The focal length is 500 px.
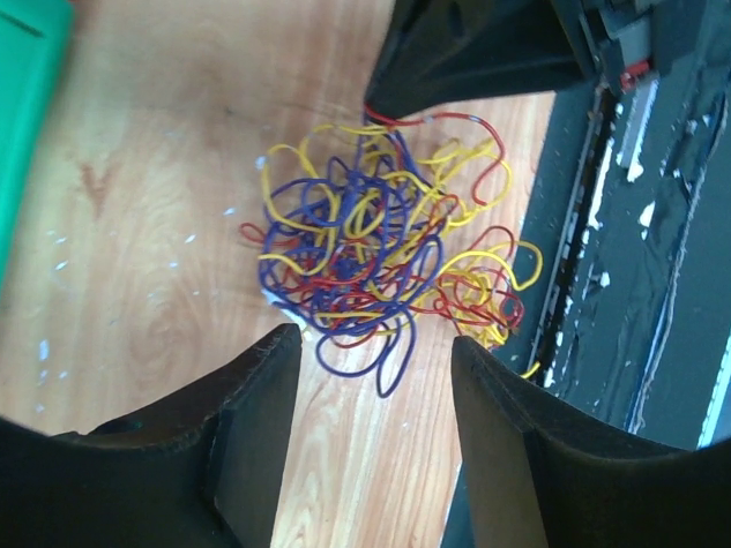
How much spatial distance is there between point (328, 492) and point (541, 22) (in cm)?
23.0

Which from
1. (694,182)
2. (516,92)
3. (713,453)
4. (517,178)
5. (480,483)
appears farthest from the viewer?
(694,182)

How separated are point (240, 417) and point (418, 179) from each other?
0.558ft

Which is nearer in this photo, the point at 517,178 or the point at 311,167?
the point at 311,167

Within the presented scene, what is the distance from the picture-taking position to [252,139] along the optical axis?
0.745 ft

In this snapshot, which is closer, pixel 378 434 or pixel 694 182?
pixel 378 434

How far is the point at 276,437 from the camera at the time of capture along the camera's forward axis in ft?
0.383

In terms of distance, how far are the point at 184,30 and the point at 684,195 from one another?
0.276 metres

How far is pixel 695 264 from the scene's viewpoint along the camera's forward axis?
287mm

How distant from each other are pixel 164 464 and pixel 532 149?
246 mm

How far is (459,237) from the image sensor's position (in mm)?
255

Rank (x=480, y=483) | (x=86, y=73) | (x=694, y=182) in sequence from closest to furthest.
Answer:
(x=480, y=483)
(x=86, y=73)
(x=694, y=182)

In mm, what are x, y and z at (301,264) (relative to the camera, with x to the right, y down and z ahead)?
(-29, -4, 228)

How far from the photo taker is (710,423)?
306mm

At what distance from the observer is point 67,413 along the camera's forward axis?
0.225 meters

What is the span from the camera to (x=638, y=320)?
286mm

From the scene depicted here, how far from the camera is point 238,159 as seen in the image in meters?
0.227

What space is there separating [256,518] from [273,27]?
202 millimetres

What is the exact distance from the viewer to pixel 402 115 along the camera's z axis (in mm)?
186

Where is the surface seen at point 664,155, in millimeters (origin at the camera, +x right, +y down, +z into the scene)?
(169, -67, 276)

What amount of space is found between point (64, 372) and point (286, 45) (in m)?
0.176

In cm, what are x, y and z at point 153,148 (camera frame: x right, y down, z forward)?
(-9.2, -5.5, 21.8)

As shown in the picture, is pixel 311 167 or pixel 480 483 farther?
pixel 311 167
